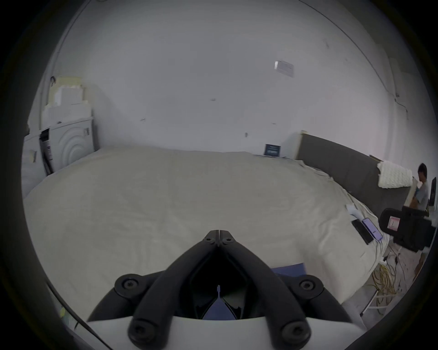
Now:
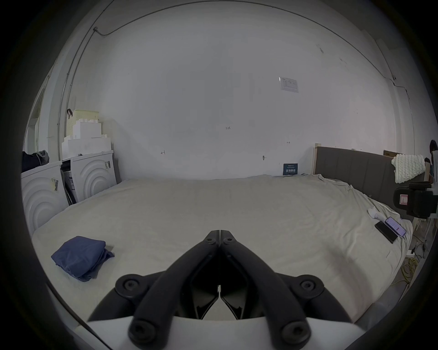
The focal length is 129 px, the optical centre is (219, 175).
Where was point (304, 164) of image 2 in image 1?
[287, 148]
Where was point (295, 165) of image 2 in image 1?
[278, 147]
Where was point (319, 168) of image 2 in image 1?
[302, 154]
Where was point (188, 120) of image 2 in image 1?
[173, 88]
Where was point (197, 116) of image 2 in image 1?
[183, 85]
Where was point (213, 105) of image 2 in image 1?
[202, 75]
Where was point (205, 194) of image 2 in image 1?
[180, 164]
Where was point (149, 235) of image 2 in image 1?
[118, 203]
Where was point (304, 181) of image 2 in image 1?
[285, 164]
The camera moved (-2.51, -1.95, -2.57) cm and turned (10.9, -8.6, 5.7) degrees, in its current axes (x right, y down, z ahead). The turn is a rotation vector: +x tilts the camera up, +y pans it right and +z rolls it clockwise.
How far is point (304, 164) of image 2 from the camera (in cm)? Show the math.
Same point in image 1: (287, 148)
Lens distortion: too large to triangulate
Estimated depth ≈ 120.1 cm
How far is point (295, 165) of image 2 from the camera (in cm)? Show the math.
Same point in image 1: (278, 147)
Lens distortion: too large to triangulate
Estimated depth ≈ 120.5 cm
